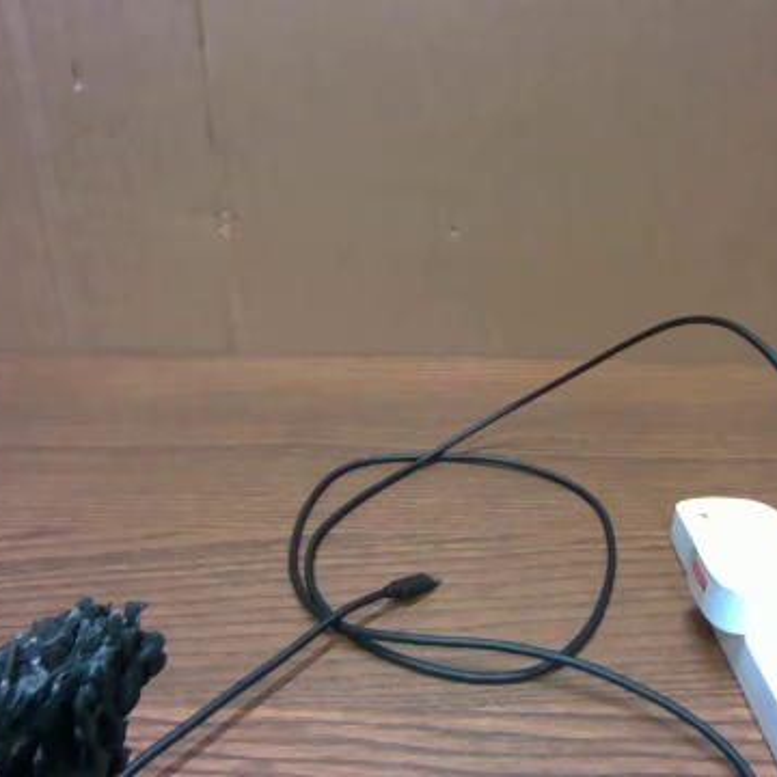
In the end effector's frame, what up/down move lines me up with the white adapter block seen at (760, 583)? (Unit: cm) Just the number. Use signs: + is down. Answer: 13.0
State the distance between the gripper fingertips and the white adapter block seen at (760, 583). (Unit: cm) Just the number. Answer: 24.2
